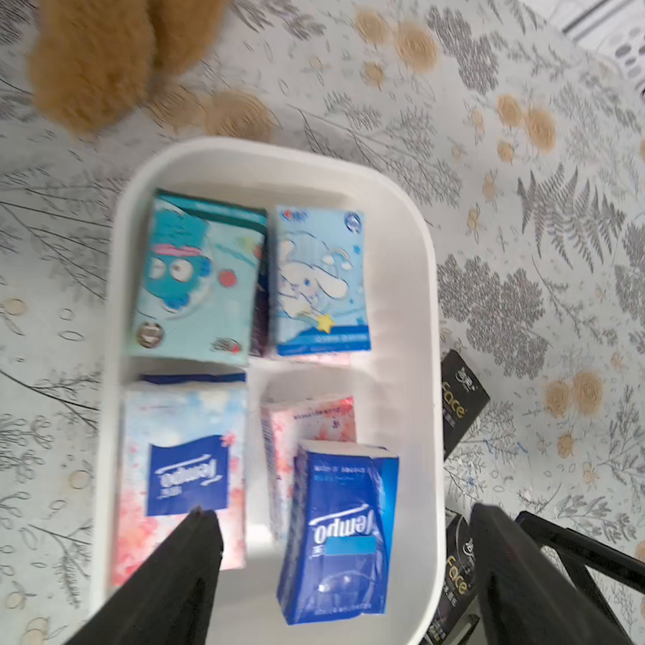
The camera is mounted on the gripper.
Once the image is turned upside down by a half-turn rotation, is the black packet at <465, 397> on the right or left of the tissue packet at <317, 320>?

left

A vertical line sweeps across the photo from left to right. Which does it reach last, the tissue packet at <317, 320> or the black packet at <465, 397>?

the black packet

